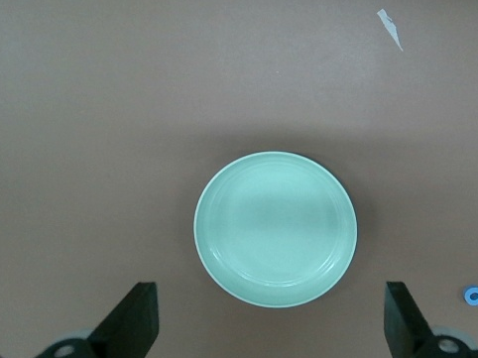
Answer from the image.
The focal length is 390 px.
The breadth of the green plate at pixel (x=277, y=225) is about 7.8 in.
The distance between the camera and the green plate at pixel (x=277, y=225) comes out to 19.2 in.
